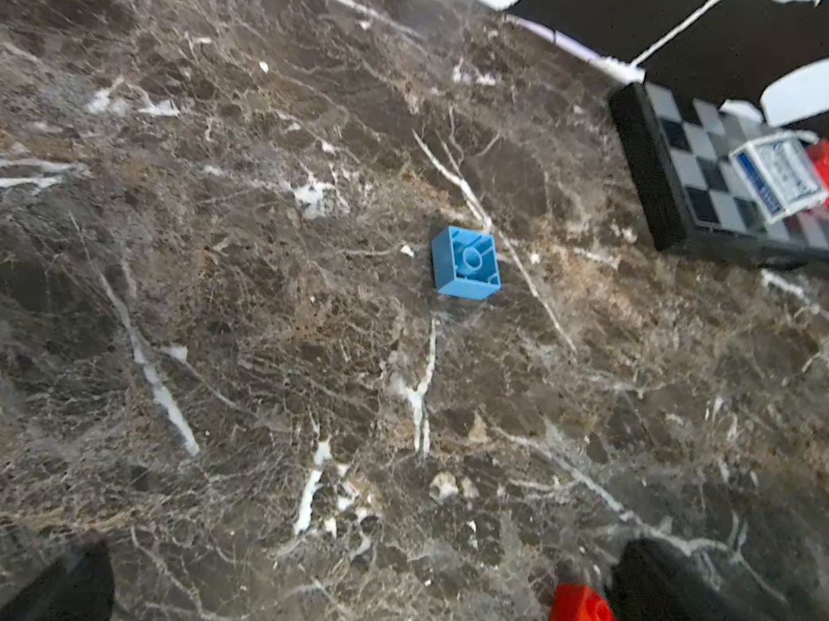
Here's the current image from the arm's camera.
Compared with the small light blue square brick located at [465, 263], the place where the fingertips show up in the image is lower.
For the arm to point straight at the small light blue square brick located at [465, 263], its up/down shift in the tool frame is 4.8 cm down.
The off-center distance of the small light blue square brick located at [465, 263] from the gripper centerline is 6.3 cm right.
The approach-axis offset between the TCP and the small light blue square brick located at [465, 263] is 20.7 cm.
